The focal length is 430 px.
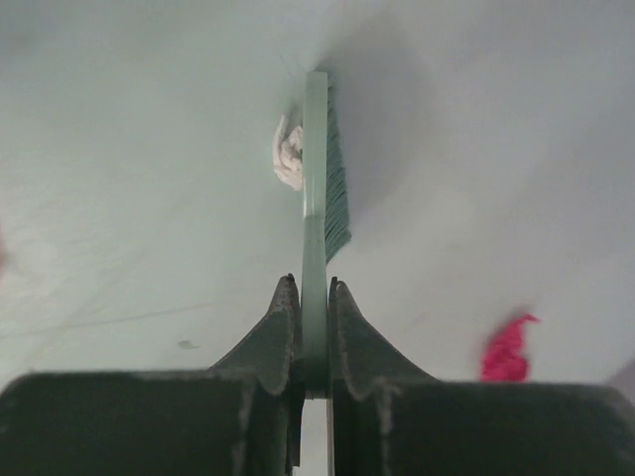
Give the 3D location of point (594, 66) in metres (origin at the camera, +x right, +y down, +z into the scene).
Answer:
(0.200, -0.123, 0.303)

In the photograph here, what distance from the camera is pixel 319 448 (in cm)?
8.1

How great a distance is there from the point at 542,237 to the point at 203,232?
0.27m

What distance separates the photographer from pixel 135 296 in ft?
0.91

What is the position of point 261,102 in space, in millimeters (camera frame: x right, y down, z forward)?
(-33, -80, 252)

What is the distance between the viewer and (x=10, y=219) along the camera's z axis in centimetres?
24.0

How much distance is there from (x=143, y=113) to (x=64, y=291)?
0.12 metres

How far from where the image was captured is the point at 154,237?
266 mm

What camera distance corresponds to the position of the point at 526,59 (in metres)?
0.29

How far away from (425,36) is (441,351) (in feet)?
0.83

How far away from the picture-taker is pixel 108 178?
245 mm

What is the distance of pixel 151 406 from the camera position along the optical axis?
32mm

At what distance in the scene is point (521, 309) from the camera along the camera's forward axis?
0.38 m

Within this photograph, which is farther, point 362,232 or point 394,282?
point 394,282

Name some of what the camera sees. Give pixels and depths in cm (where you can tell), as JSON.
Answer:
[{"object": "magenta scrap", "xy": [508, 349], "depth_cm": 38.3}, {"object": "white scrap", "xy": [289, 164], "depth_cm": 26.1}, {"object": "grey-green hand brush", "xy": [318, 168]}]

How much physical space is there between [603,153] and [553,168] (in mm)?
48

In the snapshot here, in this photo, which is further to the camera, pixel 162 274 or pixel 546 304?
pixel 546 304

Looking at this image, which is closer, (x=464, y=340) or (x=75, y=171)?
(x=75, y=171)
